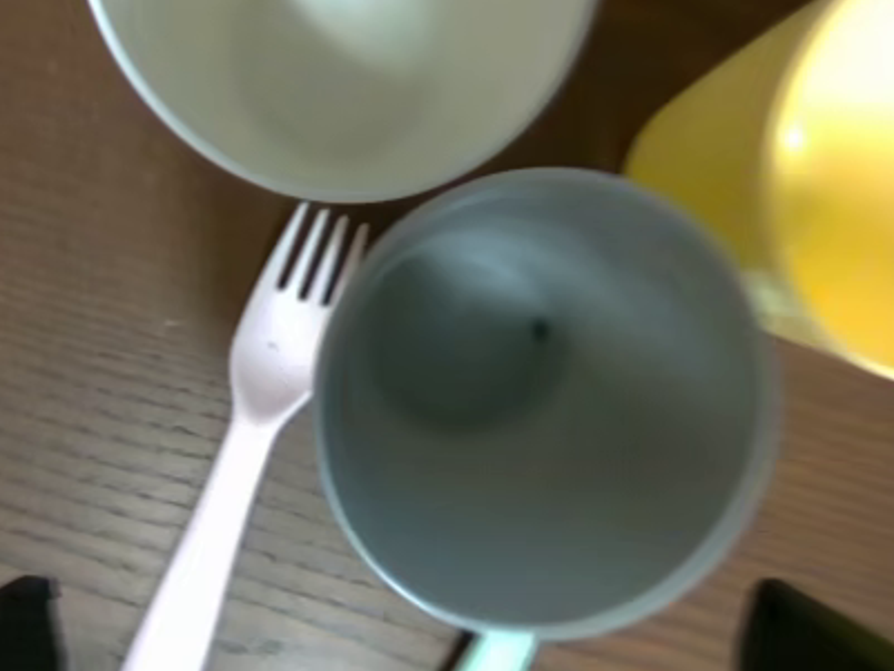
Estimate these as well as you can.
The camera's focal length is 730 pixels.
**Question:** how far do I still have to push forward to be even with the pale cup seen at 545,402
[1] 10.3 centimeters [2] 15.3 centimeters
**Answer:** 1

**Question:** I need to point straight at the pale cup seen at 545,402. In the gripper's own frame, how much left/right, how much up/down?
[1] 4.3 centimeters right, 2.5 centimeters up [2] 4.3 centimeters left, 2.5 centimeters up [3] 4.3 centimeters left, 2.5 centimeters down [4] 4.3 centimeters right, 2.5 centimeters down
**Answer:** 4

